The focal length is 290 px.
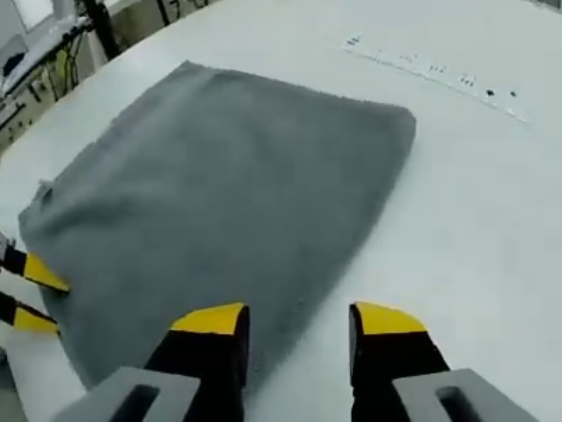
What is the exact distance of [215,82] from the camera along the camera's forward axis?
353 mm

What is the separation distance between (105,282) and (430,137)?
1.025 feet

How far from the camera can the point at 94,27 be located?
580 mm

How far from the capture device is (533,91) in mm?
236

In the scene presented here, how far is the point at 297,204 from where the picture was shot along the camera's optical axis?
22.3cm

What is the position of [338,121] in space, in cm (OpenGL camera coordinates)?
(5.4, 8.3, -26.5)

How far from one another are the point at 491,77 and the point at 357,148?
216 mm

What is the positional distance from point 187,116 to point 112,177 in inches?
4.49

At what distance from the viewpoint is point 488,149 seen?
211 millimetres

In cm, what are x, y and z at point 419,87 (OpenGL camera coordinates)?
(15.0, 13.1, -27.3)

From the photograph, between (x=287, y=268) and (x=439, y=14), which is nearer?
(x=287, y=268)

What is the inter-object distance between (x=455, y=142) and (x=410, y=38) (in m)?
0.219

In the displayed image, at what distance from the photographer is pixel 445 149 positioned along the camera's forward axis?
0.221 m

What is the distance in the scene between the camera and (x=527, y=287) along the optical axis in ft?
0.473

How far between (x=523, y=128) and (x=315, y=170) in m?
0.221

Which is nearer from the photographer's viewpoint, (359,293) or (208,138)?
(359,293)

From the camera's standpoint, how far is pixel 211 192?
0.813 feet

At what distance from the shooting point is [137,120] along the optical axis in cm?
34.5

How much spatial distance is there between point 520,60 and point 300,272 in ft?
1.364

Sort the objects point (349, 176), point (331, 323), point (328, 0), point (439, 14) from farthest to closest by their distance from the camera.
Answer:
point (328, 0), point (439, 14), point (349, 176), point (331, 323)

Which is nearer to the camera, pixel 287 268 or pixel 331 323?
pixel 331 323

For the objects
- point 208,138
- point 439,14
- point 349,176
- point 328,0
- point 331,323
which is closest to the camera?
point 331,323

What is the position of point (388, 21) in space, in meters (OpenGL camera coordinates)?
(0.172, 0.298, -0.376)
